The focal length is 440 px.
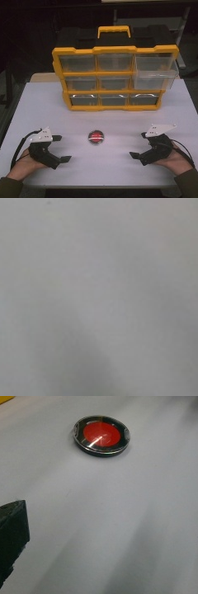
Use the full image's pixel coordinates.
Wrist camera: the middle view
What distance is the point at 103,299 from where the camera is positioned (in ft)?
0.53

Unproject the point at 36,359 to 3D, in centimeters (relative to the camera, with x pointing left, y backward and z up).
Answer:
(2.1, -15.4, -2.2)

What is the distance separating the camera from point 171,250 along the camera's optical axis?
169mm

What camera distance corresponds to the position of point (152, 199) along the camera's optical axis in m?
0.18

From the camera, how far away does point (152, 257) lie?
168mm

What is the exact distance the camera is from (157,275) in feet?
0.54

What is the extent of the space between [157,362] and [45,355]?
0.04 meters

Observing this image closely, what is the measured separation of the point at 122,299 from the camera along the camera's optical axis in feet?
0.53

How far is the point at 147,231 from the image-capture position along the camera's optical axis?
176mm

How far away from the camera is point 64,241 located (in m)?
0.18

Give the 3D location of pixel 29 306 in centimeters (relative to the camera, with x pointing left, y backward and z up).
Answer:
(2.6, -16.6, -0.4)

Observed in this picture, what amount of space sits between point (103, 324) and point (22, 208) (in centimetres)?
7.0

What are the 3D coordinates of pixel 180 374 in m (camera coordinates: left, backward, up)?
(-0.027, -0.142, -0.026)

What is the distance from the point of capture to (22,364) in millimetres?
154
